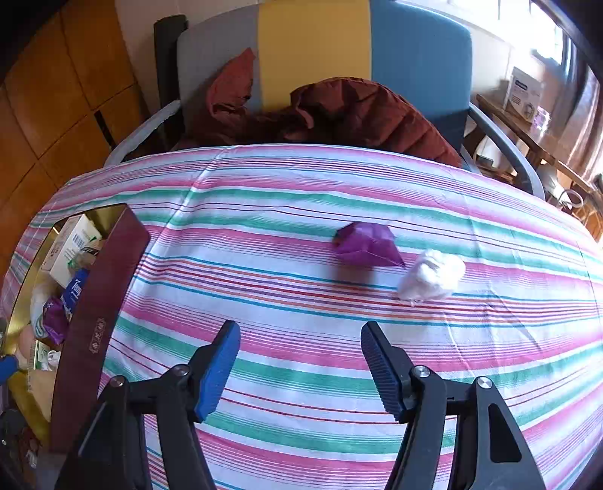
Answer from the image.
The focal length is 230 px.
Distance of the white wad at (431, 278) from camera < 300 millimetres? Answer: Yes.
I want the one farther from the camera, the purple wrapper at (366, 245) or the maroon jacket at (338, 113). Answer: The maroon jacket.
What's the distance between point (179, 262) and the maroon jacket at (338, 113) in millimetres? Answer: 407 millimetres.
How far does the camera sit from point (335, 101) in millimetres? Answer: 375 millimetres.
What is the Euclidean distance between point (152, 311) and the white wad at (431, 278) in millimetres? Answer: 232 millimetres.
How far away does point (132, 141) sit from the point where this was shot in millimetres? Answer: 541 millimetres.
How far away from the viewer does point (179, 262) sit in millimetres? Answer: 205 millimetres.
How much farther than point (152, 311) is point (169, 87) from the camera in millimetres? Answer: 504 millimetres.
